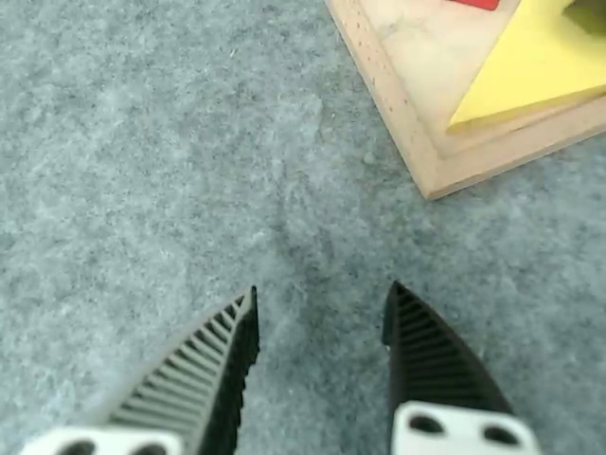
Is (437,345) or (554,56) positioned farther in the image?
(554,56)

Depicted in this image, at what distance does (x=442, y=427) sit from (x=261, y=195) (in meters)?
0.109

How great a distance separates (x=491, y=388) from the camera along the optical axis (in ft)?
0.279

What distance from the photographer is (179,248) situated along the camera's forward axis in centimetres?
16.3

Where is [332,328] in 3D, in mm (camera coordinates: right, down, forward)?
(10, 35, 149)

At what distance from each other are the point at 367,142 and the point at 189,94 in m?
0.077

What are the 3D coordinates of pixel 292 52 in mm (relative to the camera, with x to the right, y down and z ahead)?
(-4, -72, 176)

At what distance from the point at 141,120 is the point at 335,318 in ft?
0.369

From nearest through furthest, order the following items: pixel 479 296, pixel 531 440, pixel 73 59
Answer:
pixel 531 440, pixel 479 296, pixel 73 59

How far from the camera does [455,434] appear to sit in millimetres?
72

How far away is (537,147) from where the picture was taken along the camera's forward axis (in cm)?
14.6

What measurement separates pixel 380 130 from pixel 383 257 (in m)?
0.049

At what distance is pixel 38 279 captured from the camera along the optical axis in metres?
0.168

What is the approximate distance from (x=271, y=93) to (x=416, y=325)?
0.364 feet

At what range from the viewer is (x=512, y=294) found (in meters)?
0.143

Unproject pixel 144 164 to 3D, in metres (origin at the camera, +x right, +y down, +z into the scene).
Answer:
(-0.064, -0.025, 0.173)

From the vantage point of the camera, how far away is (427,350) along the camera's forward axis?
9.7cm

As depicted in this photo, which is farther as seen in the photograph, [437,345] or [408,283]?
[408,283]

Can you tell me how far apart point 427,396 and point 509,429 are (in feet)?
0.049

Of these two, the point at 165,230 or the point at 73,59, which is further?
the point at 73,59

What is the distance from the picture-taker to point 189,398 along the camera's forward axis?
0.084 m

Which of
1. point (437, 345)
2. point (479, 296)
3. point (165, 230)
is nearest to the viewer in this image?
point (437, 345)

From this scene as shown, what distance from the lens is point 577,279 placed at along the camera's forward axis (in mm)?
141
